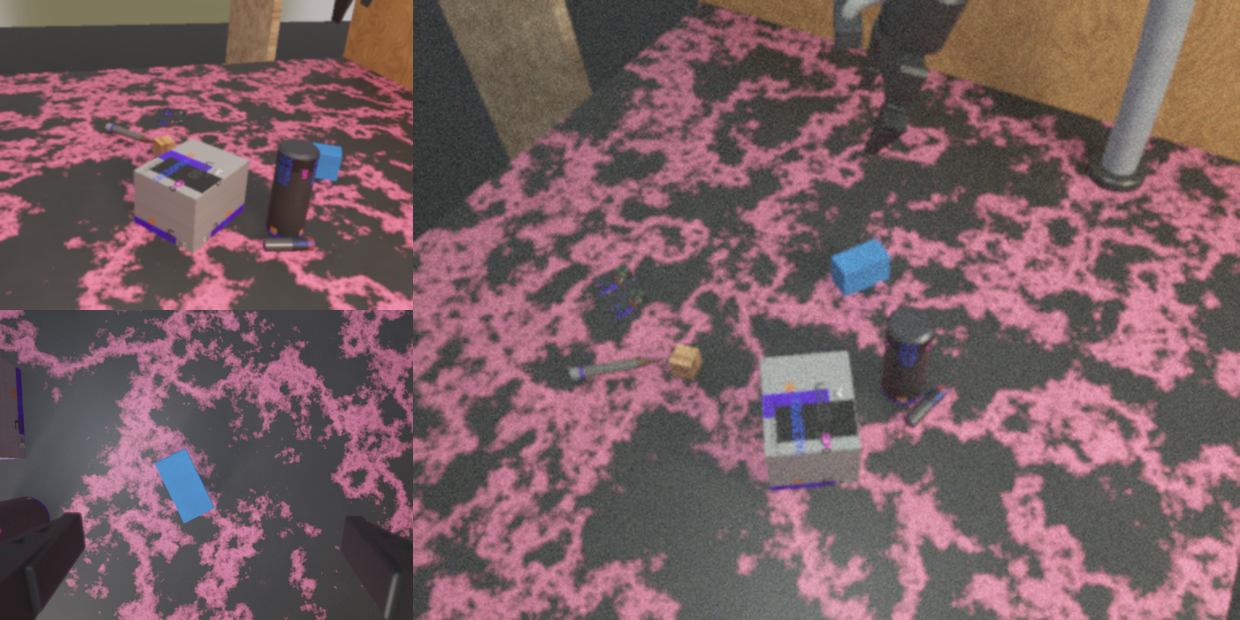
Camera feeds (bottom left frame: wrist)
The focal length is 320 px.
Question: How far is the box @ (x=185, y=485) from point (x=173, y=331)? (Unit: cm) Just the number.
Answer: 18.8

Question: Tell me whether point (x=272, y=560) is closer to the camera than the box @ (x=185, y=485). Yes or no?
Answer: no

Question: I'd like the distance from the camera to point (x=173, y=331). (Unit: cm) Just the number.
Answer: 37.9

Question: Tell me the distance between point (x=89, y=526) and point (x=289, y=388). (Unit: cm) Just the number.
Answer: 29.3

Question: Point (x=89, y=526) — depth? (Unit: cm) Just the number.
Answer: 36.9

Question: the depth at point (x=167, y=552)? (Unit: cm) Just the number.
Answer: 37.8

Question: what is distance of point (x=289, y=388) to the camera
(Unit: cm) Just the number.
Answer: 39.3

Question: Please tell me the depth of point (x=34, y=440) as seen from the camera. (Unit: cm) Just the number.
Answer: 36.2

